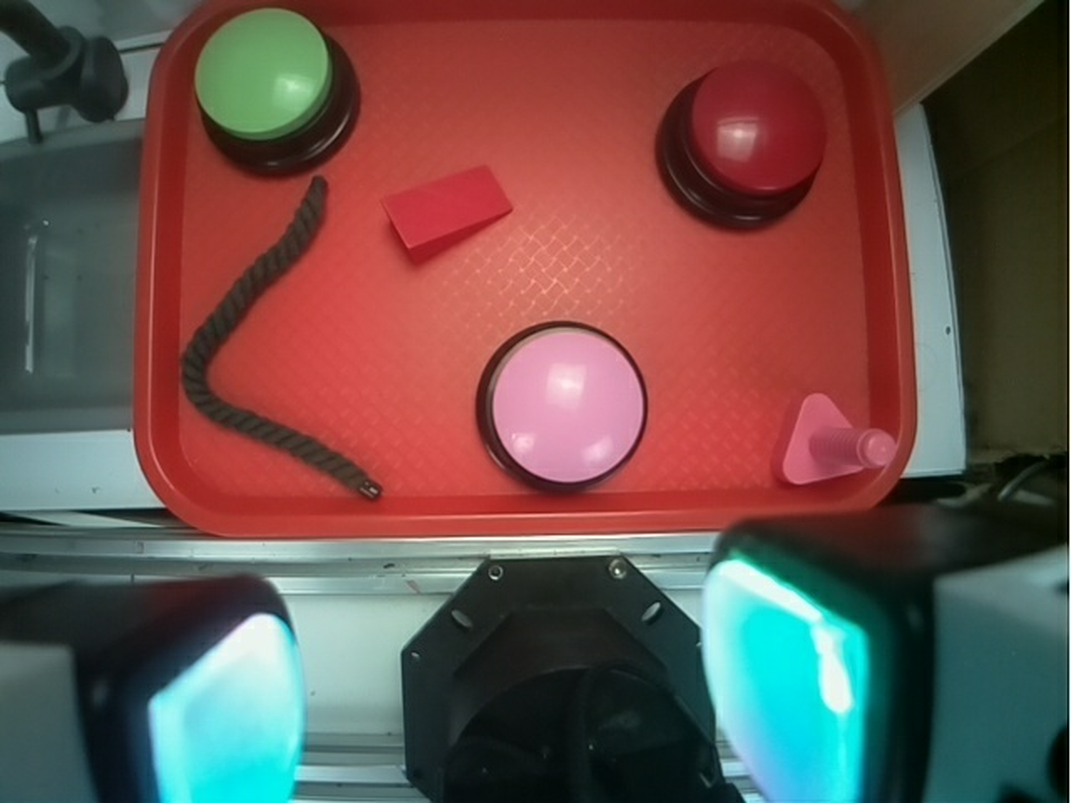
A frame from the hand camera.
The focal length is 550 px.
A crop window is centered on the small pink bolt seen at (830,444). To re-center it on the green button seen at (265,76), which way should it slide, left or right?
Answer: Left.
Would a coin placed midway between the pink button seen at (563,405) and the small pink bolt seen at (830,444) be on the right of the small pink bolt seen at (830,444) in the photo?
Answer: No.
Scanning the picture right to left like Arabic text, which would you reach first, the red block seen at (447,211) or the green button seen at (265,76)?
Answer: The red block.
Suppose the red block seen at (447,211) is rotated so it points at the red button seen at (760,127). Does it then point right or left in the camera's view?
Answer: Right.
